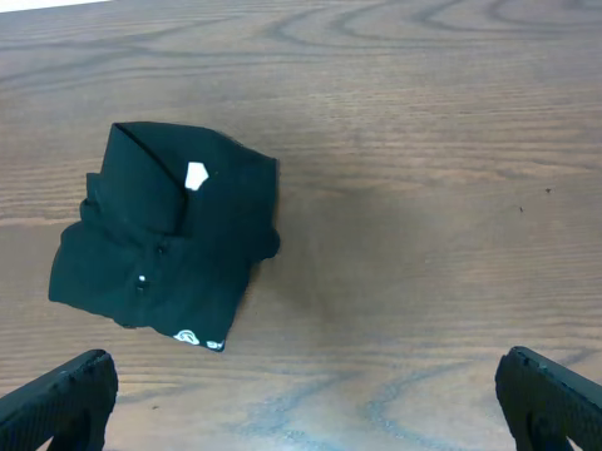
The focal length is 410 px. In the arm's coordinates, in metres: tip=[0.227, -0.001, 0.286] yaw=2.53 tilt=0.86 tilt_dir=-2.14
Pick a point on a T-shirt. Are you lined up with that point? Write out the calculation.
T-shirt: at (166, 238)
Spot straight below the gripper: (320, 393)
Gap right in the image ≈ -0.142 m
Gap up in the image ≈ 0.130 m
Image right, in the arm's axes = (cos(yaw), sin(yaw)) = (cos(2.53), sin(2.53)) = (-0.819, 0.574)
Image up, in the arm's axes = (-sin(yaw), cos(yaw)) = (-0.574, -0.819)
Move = gap right × image right + gap up × image up = -0.142 × (-0.819, 0.574) + 0.130 × (-0.574, -0.819) = (0.042, -0.188) m
Goal = tip + move = (0.227, -0.001) + (0.042, -0.188) = (0.269, -0.189) m
Length of the move = √(0.042² + (-0.188)²) = 0.193 m
Lined up (within 0.02 m)? 0.193 ≥ 0.02, so no
